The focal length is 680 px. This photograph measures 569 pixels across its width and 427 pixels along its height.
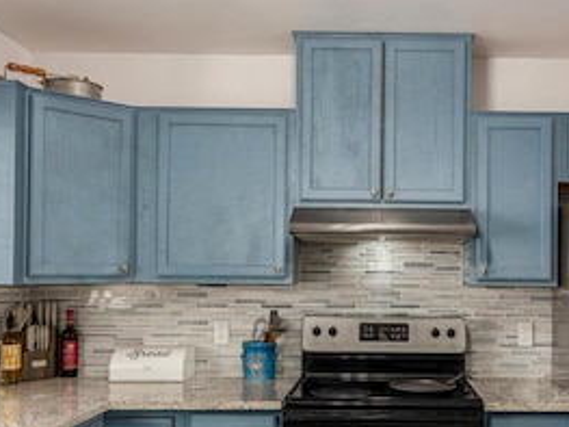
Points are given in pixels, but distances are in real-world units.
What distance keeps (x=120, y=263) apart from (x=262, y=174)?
2.39 feet

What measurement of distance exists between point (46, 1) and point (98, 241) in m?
0.97

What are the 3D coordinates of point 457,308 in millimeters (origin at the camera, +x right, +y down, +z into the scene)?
(835, 459, 3161)

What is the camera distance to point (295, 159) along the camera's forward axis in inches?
121

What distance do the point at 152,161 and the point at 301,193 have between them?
681 mm

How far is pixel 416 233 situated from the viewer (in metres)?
2.79

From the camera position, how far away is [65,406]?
2.59 m

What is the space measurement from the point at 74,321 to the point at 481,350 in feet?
6.43

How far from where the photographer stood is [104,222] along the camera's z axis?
3.07 meters

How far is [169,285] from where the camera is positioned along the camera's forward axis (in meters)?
3.32

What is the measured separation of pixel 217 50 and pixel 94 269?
120 centimetres

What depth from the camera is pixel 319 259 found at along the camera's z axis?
3.28 metres

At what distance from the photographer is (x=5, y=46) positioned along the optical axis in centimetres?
339

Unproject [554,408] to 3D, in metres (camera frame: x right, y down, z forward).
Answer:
(1.05, 0.76, 2.48)

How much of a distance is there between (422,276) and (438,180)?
52 cm

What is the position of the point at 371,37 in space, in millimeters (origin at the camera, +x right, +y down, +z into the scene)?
(392, -761, 3027)

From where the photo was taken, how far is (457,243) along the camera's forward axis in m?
3.19

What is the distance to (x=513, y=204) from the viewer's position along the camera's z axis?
9.58 feet
